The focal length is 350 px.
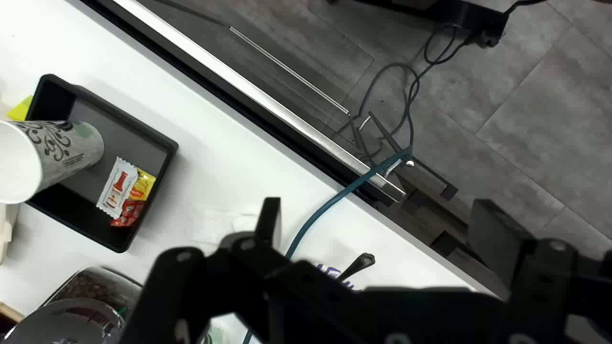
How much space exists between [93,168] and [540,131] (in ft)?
4.473

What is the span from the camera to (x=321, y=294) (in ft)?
0.281

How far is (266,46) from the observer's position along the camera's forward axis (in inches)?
48.90

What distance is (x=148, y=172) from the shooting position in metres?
0.464

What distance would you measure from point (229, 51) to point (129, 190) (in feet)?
2.994

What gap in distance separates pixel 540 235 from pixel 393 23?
0.980 m

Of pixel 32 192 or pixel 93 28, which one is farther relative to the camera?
pixel 93 28

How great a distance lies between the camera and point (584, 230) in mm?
1340

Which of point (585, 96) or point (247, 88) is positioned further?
point (585, 96)

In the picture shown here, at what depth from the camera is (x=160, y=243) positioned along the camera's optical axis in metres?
0.508

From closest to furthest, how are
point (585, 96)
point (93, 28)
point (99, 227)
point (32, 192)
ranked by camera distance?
point (32, 192) → point (93, 28) → point (99, 227) → point (585, 96)

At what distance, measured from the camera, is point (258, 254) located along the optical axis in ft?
0.363

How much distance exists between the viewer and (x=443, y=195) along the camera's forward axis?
1097 mm

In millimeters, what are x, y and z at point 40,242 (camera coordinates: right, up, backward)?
(-399, -104, -524)

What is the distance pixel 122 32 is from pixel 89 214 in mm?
243

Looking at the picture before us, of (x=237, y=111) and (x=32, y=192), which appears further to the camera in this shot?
(x=237, y=111)

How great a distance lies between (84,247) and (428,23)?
3.793 feet

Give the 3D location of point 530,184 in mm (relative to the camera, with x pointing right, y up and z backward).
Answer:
(826, -40, -1306)

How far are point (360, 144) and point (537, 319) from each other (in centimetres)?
125.0

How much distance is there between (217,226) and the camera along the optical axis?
0.486m

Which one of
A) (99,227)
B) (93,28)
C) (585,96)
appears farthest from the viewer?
(585,96)

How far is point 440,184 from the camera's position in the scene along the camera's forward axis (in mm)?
1109

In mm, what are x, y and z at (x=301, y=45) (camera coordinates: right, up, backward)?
(-24, 451, -1232)
